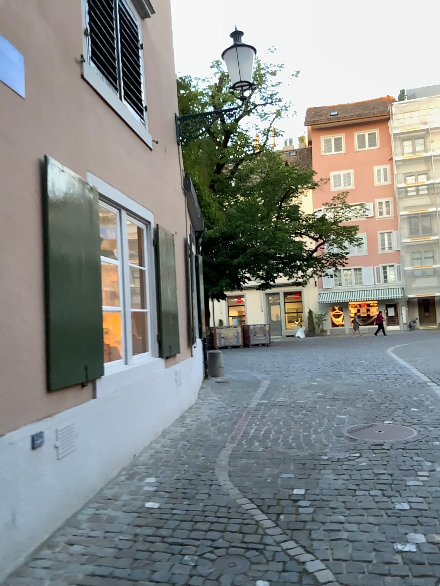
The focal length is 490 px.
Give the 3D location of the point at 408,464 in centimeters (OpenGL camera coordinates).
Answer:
(148, -140, -383)

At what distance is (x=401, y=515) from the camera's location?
2.99 m

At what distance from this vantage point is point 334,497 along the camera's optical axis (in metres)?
3.31

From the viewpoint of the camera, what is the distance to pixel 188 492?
3490mm

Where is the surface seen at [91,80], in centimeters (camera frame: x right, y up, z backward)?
(-106, 171, -405)

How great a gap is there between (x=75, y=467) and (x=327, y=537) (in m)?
1.64

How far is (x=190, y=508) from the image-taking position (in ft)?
10.5

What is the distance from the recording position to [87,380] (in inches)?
137

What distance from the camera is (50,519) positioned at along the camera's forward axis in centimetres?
287

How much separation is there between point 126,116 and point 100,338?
2.28 m

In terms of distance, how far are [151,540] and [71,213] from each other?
6.99 ft

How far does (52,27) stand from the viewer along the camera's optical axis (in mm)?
3375

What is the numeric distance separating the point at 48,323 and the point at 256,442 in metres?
2.56

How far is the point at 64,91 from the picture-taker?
3.49 m

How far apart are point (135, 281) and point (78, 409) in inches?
70.0

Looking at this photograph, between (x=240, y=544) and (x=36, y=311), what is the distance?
175cm

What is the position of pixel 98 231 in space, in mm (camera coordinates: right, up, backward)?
(-961, 442, -3900)

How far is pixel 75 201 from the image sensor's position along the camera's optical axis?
136 inches
